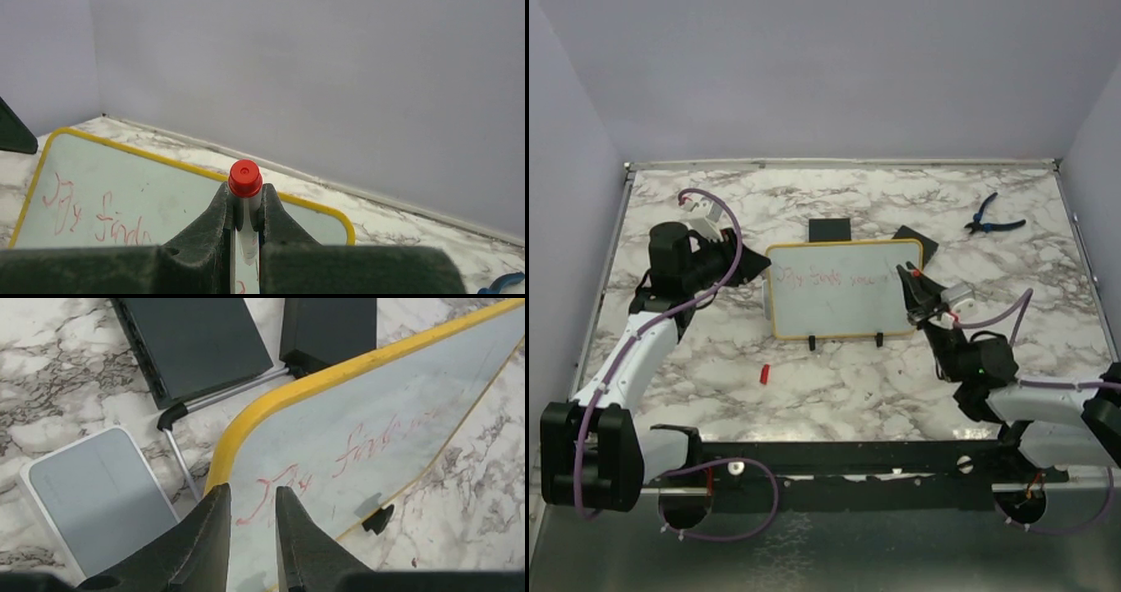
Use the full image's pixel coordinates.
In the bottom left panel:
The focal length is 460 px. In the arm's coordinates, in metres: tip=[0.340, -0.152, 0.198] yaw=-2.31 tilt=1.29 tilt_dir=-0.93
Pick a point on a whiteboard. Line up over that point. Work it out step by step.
Whiteboard: at (423, 387)
Spot straight below the gripper: (103, 553)
Gap right in the picture ≈ 0.113 m
Gap up in the picture ≈ 0.078 m
Picture right, in the arm's axes = (cos(yaw), sin(yaw)) = (cos(-2.31), sin(-2.31)) = (-0.674, -0.739)
Picture up, in the arm's axes = (-sin(yaw), cos(yaw)) = (0.739, -0.674)
Move = gap right × picture right + gap up × picture up = 0.113 × (-0.674, -0.739) + 0.078 × (0.739, -0.674) = (-0.019, -0.136) m
Goal = tip + move = (0.340, -0.152) + (-0.019, -0.136) = (0.321, -0.288) m
Length of the move = √((-0.019)² + (-0.136)²) = 0.137 m
Lined up before the move (within 0.02 m)? 0.137 ≥ 0.02, so no
